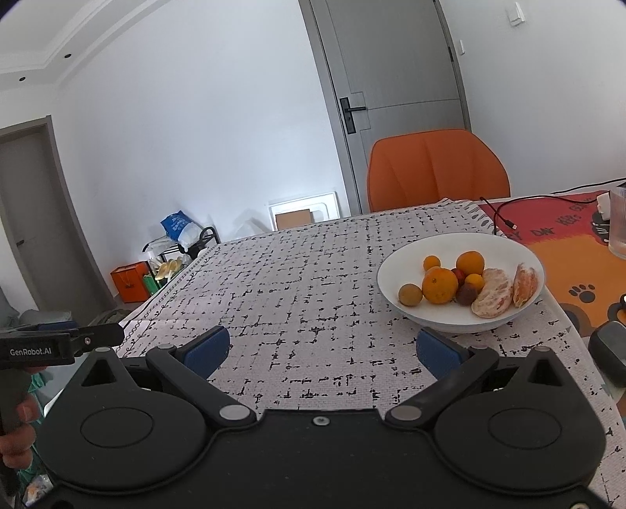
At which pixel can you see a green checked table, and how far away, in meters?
I can't tell, because I don't see any green checked table.

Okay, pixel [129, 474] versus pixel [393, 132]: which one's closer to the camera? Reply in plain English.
Pixel [129, 474].

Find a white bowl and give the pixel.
[391, 260]

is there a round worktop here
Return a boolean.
false

